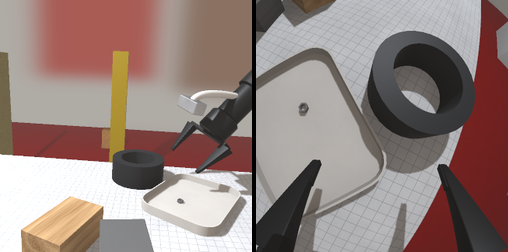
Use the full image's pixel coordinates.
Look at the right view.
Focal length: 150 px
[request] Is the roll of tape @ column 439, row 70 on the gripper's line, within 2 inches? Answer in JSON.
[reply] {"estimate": false}
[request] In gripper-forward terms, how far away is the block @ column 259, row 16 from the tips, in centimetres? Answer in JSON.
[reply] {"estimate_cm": 10.7}
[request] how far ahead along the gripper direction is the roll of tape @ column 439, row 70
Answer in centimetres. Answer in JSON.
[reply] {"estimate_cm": 10.2}
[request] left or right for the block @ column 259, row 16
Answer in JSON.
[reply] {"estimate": "left"}
